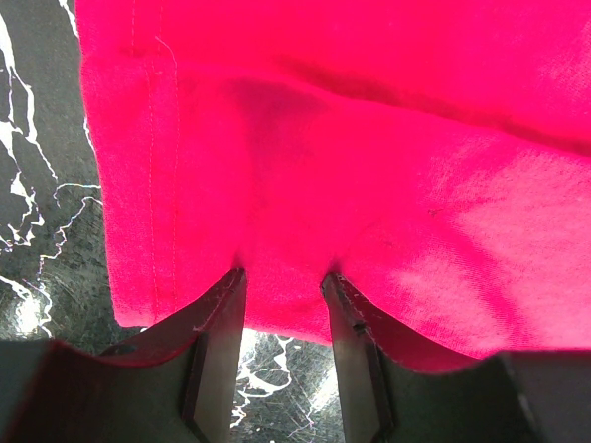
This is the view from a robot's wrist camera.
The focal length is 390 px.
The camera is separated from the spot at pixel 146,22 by 10.5cm.
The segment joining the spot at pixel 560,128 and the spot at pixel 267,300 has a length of 11.6cm.
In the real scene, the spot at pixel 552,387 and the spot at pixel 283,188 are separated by 10.6cm, point to point.
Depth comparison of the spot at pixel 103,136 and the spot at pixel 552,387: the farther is the spot at pixel 103,136.
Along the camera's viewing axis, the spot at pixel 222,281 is 12.8cm out.
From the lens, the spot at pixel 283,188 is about 13.1cm away.
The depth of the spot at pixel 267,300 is 15.5cm.
